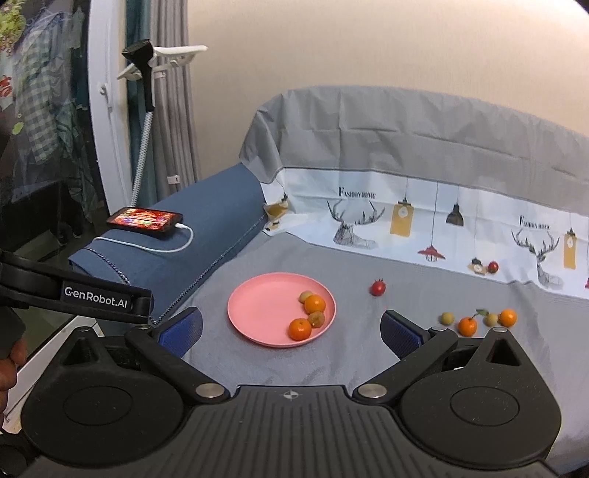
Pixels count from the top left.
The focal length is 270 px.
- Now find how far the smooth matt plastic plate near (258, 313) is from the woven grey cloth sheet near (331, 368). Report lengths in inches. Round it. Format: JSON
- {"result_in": 7}
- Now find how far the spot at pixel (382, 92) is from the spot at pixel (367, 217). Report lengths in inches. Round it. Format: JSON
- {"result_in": 16}
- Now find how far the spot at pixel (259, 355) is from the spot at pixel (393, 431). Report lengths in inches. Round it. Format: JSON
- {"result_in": 16}
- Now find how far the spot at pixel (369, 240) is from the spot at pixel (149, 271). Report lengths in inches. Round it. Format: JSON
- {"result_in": 22}
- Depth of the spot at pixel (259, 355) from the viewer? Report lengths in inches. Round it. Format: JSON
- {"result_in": 17}
